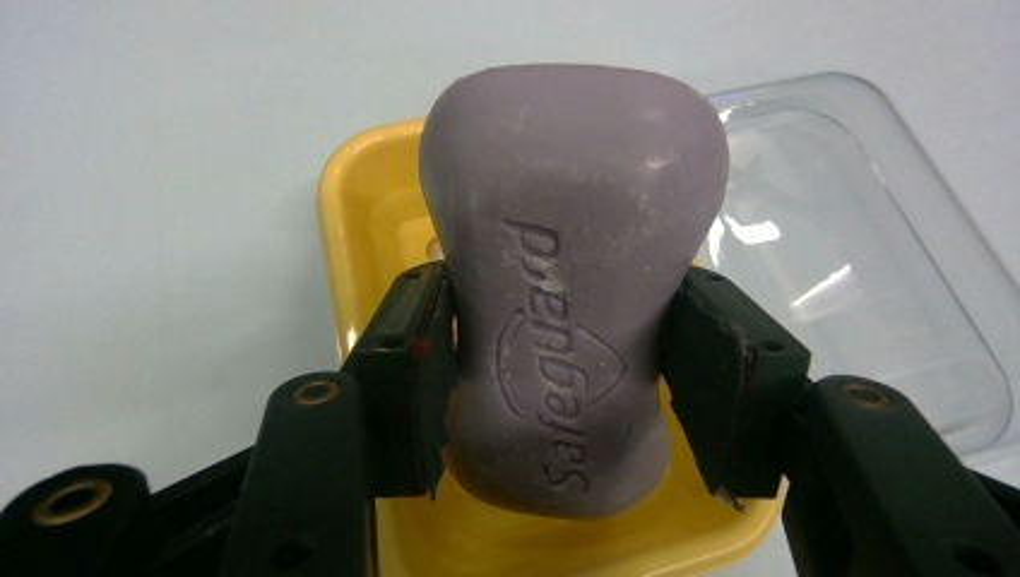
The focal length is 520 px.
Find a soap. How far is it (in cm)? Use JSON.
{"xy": [576, 152], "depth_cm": 7.5}
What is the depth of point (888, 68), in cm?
20.7
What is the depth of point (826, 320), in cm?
16.6
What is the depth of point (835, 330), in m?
0.17
